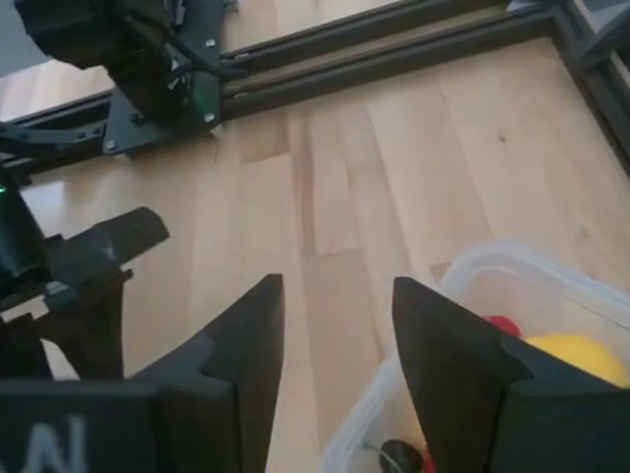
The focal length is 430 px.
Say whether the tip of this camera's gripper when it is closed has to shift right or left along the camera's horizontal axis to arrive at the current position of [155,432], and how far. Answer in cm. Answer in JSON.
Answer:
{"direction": "left", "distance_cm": 2.0}

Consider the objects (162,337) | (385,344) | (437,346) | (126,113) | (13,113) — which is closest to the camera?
(437,346)

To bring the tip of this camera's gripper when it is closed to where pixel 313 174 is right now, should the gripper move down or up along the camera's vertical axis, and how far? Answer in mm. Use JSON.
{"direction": "up", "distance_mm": 72}

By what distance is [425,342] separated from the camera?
0.277 feet

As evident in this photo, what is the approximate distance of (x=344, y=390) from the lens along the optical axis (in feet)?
0.942

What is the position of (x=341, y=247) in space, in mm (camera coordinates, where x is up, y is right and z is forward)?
(-9, 21, 334)

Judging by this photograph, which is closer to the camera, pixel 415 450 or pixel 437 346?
pixel 437 346

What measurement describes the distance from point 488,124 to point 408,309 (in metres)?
0.302

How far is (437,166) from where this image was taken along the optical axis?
0.344 meters

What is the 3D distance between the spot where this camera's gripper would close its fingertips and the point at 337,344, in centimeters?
20.1

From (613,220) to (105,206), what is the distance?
428 mm

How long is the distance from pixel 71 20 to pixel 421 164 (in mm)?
284

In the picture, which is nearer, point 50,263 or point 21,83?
point 50,263

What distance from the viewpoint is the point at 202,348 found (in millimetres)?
67

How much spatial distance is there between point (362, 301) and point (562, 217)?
0.496 ft

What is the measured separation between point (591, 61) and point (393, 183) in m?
0.177

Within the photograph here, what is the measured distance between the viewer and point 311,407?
28.7 cm

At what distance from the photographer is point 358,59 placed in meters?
0.391

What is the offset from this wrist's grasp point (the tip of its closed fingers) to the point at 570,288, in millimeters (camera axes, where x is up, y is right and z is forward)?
(-9, 124, 112)

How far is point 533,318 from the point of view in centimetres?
25.6

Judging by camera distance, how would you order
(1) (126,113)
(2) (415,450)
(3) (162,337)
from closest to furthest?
(2) (415,450), (3) (162,337), (1) (126,113)

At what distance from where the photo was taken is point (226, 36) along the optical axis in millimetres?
476

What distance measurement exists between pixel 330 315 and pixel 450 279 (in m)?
0.104

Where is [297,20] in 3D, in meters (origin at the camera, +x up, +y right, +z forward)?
(0.235, -0.019, 0.458)

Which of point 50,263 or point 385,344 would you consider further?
point 385,344

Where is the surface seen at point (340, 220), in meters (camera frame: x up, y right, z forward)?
(0.013, 0.020, 0.344)

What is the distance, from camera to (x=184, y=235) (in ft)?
1.230
